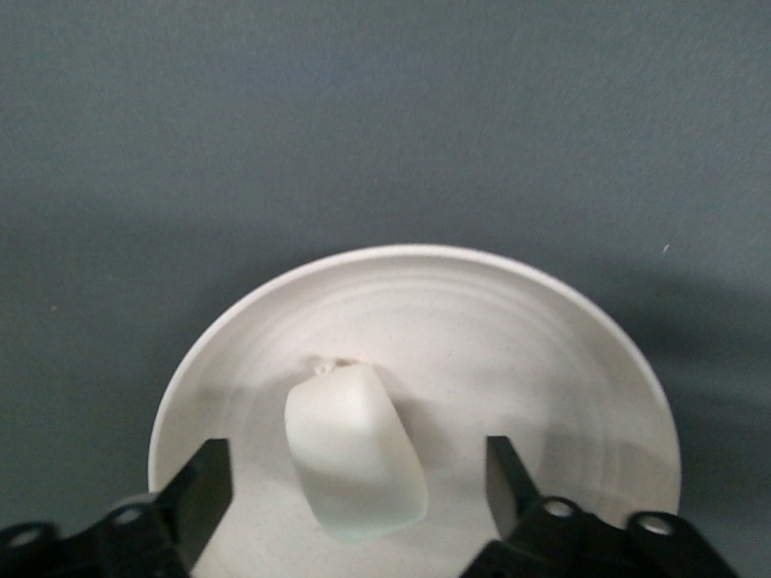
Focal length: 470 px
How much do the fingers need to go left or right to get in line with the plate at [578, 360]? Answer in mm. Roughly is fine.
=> 83 mm to the right
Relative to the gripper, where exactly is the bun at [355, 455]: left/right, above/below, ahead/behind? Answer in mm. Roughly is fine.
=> 1 mm to the left, then 10 mm up, then 10 mm back
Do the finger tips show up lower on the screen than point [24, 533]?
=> no
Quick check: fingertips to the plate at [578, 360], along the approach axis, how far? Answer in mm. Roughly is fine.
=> 18 mm
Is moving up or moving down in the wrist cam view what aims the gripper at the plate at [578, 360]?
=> up
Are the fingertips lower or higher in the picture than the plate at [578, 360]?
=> lower
